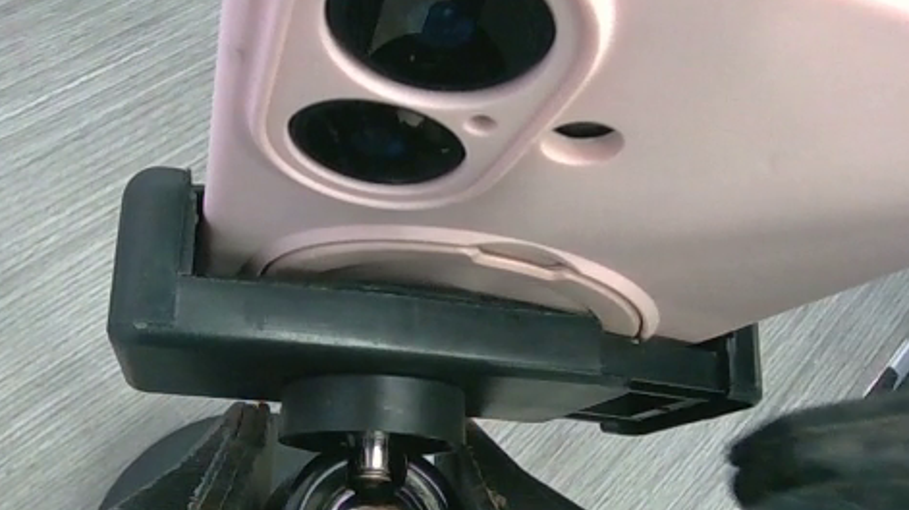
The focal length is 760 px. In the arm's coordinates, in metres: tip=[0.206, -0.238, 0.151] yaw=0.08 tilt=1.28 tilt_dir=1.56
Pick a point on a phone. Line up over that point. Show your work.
Phone: at (659, 99)
Where the gripper would land: (353, 427)
Error right in the picture ≈ -0.005 m (measured in the arm's xy plane; from this camera angle, the point appears right of the landing spot)
Error up in the picture ≈ -0.001 m
Picture right, in the arm's axes = (cos(yaw), sin(yaw)) = (cos(0.08), sin(0.08)) = (0.997, 0.080)
Picture up, in the arm's axes = (-sin(yaw), cos(yaw)) = (-0.080, 0.997)
Move = error right × picture right + error up × picture up = -0.005 × (0.997, 0.080) + (-0.001) × (-0.080, 0.997) = (-0.005, -0.001) m
Goal = tip + move = (0.206, -0.238) + (-0.005, -0.001) = (0.201, -0.239) m
Distance to move = √((-0.005)² + (-0.001)²) = 0.005 m
Already lined up (within 0.02 m)? 0.005 < 0.02, so yes
